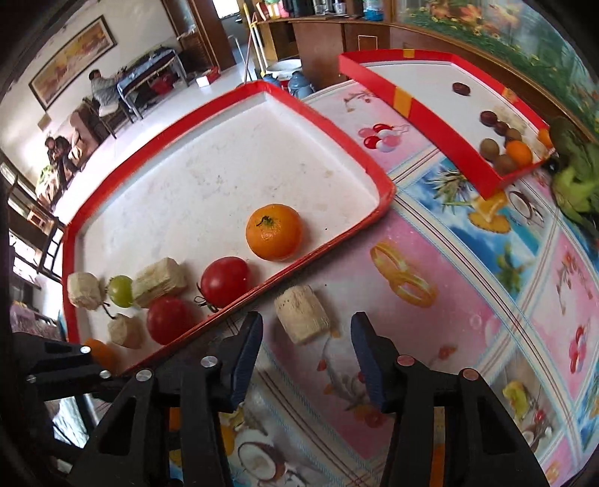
Q: I'd like to know the distance between the pale cut fruit chunk located at (163, 278) and the green grape located at (119, 286). (in cm) Answer in a sentence.
A: The distance of the pale cut fruit chunk located at (163, 278) from the green grape located at (119, 286) is about 5.2 cm.
Q: Could you tell me whether the orange located at (273, 229) would fit into a gap 6 cm wide?
A: yes
Q: How far is the green grape from me, looking through this camera in cm? Answer in a sentence.
A: From where the picture was taken, the green grape is about 13.2 cm away.
